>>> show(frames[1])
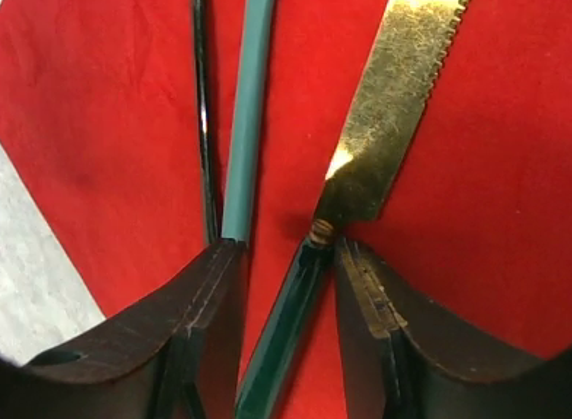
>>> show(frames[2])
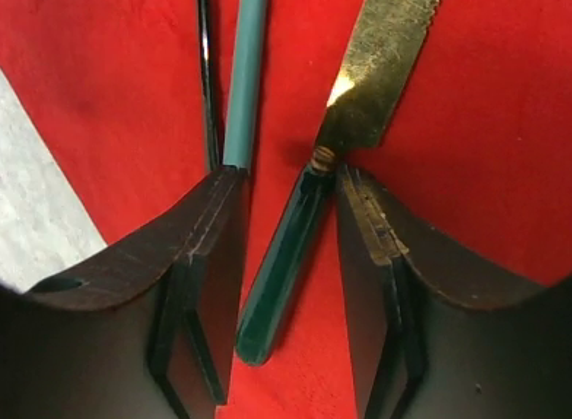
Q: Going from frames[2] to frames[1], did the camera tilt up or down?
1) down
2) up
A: 2
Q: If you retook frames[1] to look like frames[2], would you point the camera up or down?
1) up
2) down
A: 2
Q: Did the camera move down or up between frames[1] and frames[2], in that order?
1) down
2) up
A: 1
